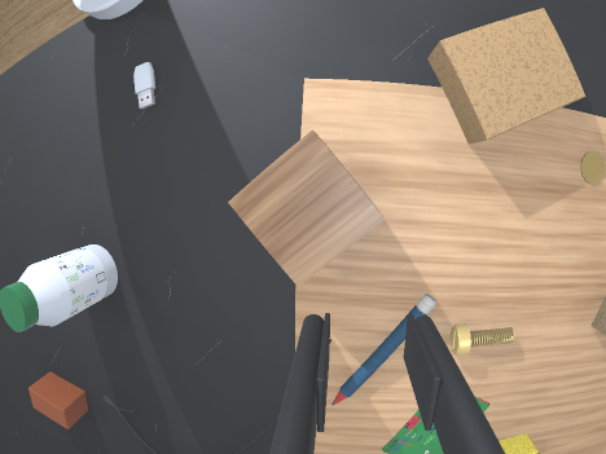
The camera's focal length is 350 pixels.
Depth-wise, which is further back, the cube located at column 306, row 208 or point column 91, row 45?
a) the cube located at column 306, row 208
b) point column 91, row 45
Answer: b)
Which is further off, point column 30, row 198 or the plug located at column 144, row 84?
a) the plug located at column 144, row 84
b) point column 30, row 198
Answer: b)
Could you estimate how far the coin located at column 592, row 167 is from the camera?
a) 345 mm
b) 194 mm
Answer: b)
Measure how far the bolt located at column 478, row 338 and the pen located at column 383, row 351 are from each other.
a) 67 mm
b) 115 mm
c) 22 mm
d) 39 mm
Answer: a)
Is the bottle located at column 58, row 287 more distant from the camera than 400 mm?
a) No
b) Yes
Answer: a)
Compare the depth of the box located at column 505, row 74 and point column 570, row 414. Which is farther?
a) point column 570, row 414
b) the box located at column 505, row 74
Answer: a)
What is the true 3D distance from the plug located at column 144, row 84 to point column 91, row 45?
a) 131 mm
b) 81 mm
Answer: b)
